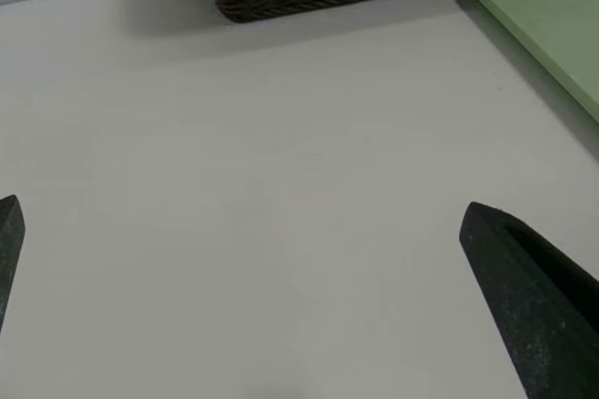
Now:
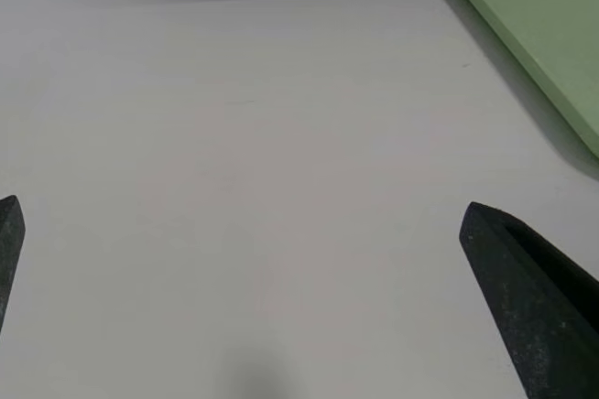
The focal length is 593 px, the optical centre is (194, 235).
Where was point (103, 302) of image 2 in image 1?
[161, 350]
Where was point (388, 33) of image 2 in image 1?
[420, 64]
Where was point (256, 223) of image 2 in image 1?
[301, 264]
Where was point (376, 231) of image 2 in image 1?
[419, 263]
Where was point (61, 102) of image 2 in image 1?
[112, 163]
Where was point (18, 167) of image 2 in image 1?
[77, 228]
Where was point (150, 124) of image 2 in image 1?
[195, 175]
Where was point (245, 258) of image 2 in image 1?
[293, 298]
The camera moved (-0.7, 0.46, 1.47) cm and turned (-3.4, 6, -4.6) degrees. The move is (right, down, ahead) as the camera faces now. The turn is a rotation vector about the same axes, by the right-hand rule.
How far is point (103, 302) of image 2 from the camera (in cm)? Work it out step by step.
Match in image 1: (161, 350)
Lens distortion: small
With the camera's turn undone = (161, 350) rotated by (3.4, -6, 4.6) degrees = (91, 310)
Parallax in x = 91 - 103 = -12 px
Pixels from centre = 91 - 194 = -103 px
Depth = (focal length · move right - pixels from centre · move ahead) / parallax = (593 · (-0.7) - (-103) · 1.47) / (-12) = (-415.1 - (-151.41)) / (-12) = -263.69 / (-12) = 22.0 cm
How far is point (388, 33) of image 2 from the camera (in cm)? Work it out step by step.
Match in image 1: (420, 64)
Lens distortion: small
With the camera's turn undone = (420, 64) rotated by (3.4, -6, 4.6) degrees = (369, 48)
Parallax in x = 369 - 388 = -19 px
Pixels from centre = 369 - 194 = 175 px
Depth = (focal length · move right - pixels from centre · move ahead) / parallax = (593 · (-0.7) - 175 · 1.47) / (-19) = (-415.1 - 257.25) / (-19) = -672.35 / (-19) = 35.4 cm
